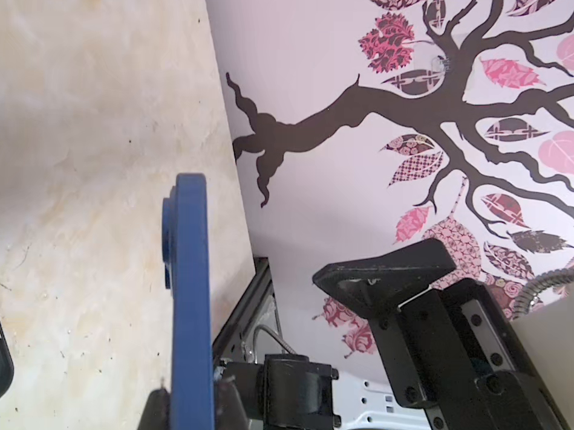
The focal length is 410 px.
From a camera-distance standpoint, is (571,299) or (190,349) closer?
(190,349)

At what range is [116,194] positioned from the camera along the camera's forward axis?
381 millimetres

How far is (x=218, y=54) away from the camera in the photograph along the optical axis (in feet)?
2.437

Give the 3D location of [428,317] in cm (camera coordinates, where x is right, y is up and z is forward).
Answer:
(7.8, -5.6, 27.3)

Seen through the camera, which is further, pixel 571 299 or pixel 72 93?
pixel 72 93

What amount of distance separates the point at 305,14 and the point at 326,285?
1.927ft

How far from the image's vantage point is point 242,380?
0.533m

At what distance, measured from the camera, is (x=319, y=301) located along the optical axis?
33.39 inches

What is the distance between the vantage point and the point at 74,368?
31.0 centimetres

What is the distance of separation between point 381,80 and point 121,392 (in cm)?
59.0

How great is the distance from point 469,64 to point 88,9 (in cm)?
56.9

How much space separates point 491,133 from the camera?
0.714 m

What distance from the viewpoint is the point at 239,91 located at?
0.757m

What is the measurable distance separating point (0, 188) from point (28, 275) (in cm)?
6.4

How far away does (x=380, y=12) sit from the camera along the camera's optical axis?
2.254 ft

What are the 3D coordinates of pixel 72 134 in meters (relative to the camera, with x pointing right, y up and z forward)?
(-0.190, 0.067, 0.325)

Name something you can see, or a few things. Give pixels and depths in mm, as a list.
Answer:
- phone (189,289): 83 mm

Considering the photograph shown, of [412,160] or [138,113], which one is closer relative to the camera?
[138,113]
